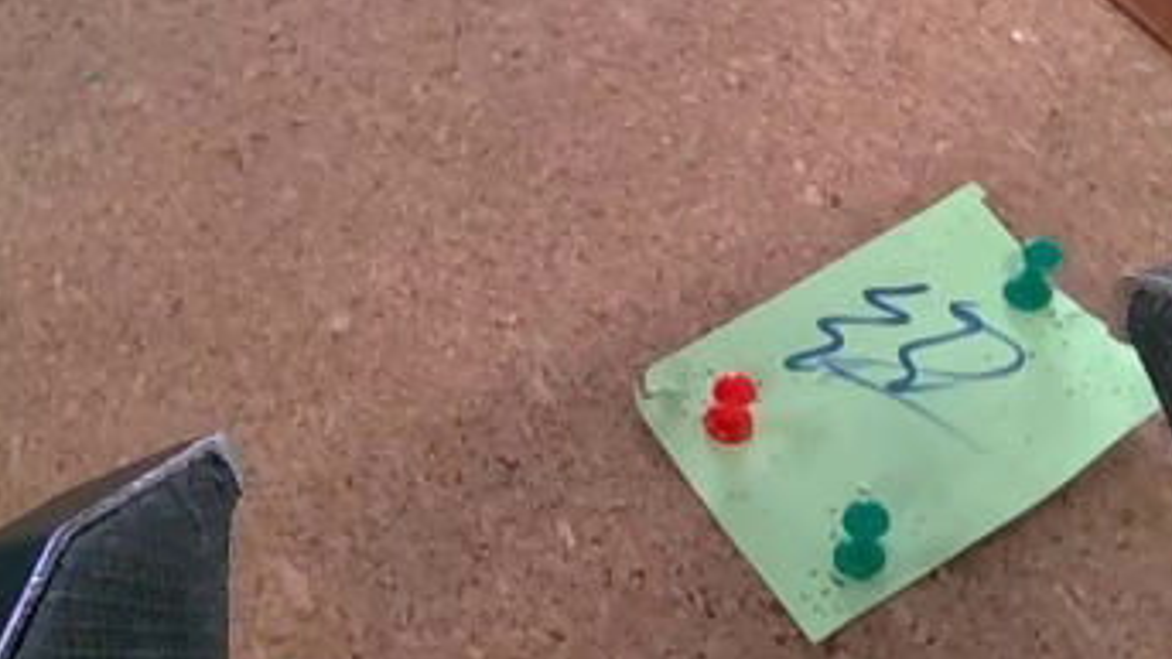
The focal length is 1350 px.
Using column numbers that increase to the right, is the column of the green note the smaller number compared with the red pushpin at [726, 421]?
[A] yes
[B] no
B
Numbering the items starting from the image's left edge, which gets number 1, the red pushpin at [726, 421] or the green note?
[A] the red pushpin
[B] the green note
A
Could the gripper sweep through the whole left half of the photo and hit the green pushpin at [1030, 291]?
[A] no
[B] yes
A
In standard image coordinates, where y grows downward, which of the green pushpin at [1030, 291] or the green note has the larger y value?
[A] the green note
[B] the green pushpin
A
